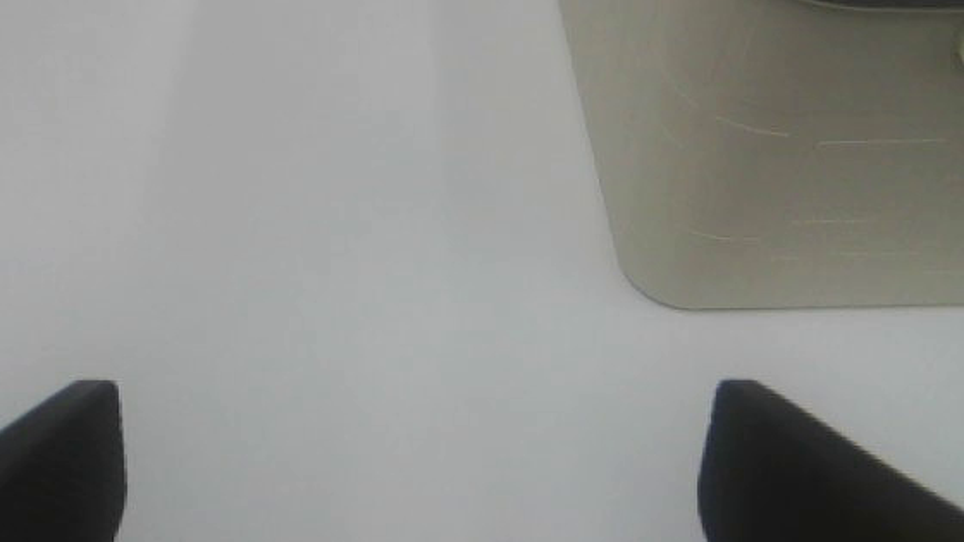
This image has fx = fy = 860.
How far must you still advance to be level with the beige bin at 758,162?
About 20 cm along the axis.
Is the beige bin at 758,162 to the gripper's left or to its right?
It's right for the beige bin at 758,162.
